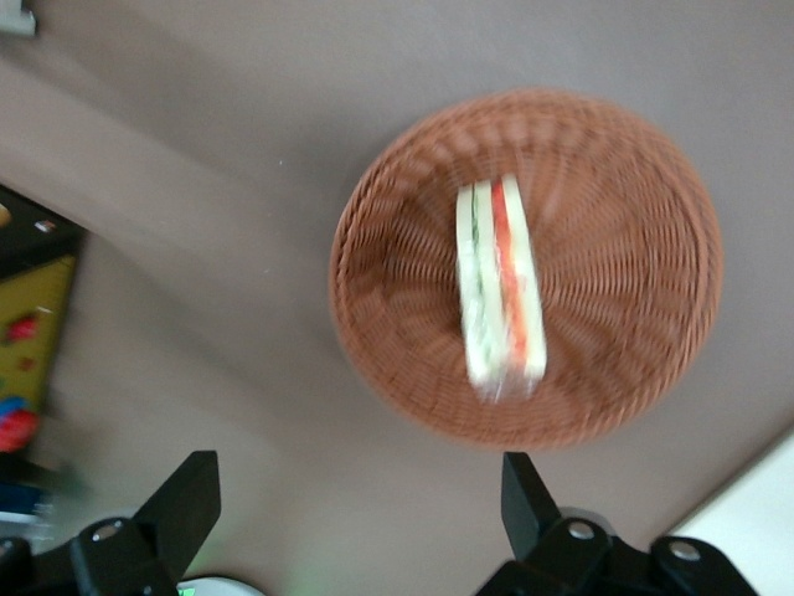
distance from fingertips to the basket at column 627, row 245, in millimeters? No need to be exact. Write numbers in words.
=> three hundred thirteen millimetres
